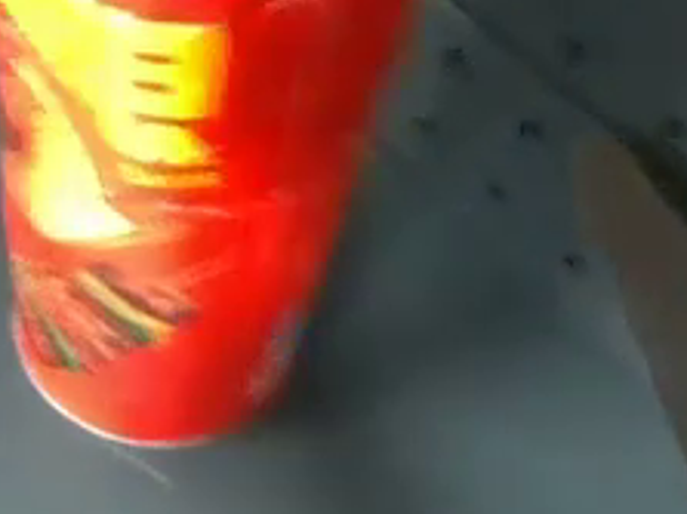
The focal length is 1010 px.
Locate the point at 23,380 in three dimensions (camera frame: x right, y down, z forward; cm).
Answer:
(-7.6, 3.0, 23.4)

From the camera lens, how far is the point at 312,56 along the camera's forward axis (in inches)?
4.93

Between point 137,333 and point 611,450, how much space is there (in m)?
0.120

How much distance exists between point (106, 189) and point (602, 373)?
149mm

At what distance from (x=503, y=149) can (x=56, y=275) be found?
0.394ft

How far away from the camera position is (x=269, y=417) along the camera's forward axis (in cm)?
23.9

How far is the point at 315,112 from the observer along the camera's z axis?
13.5 cm

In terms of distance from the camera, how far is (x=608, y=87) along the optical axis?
0.217 m

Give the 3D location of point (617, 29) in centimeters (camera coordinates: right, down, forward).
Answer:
(5.2, -4.5, 20.9)

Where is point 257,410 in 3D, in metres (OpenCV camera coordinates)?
(-0.020, 0.034, 0.228)

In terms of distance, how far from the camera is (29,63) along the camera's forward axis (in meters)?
0.129

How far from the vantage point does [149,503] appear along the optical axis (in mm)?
227

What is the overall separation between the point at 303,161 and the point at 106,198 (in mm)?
29

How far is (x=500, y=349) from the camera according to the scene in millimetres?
253

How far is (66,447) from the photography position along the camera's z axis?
0.229 m

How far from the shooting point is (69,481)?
0.741ft

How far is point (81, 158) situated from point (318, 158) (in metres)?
0.034

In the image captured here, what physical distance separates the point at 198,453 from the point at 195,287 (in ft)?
0.261
